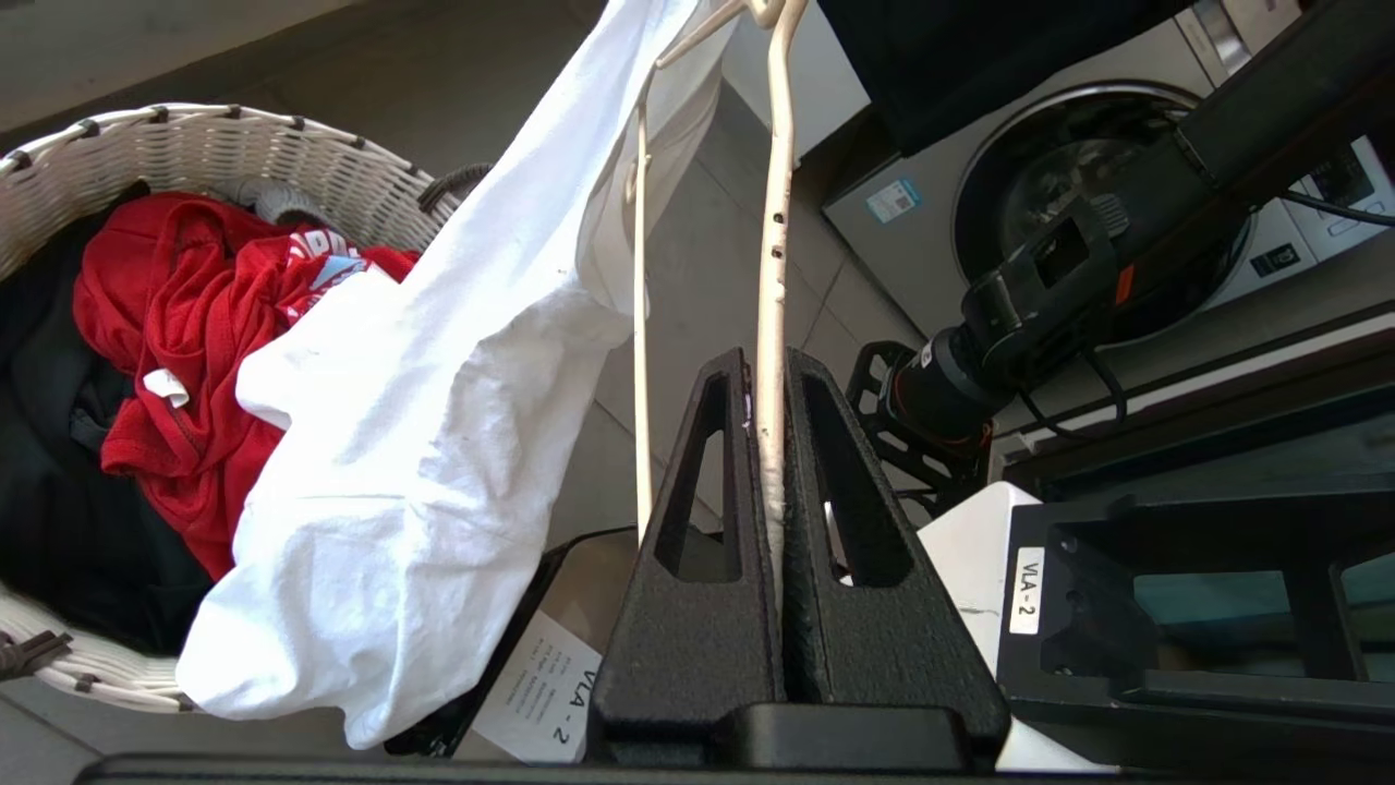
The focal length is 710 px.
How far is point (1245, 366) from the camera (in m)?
1.341
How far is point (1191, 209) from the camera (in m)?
0.428
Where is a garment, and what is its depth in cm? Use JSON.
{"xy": [94, 557], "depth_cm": 39.3}
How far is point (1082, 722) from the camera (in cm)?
23.7
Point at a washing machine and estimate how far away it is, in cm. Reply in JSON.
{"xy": [946, 208], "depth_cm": 137.6}
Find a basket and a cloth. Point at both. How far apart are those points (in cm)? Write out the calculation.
Basket: at (177, 145), depth ≈ 46.0 cm
Cloth: at (428, 396), depth ≈ 37.5 cm
Difference in the image plane ≈ 25.9 cm
Depth difference = 46.0 - 37.5 = 8.5 cm
Distance = √(difference in the image plane² + depth difference²) = √(25.9² + 8.5²) = 27.3 cm
